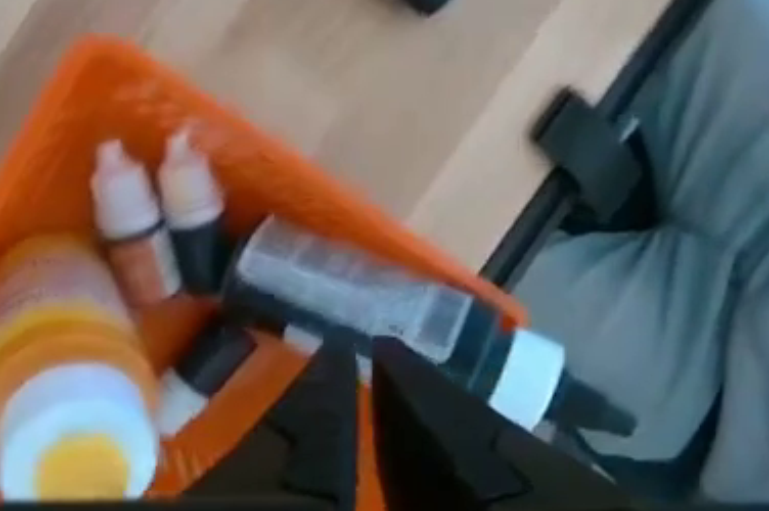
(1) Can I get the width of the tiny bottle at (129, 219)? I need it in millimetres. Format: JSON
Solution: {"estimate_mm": 16}
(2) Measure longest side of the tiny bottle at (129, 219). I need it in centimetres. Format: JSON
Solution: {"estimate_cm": 4.4}
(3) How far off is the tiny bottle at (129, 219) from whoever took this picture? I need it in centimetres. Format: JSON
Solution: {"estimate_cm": 16.8}
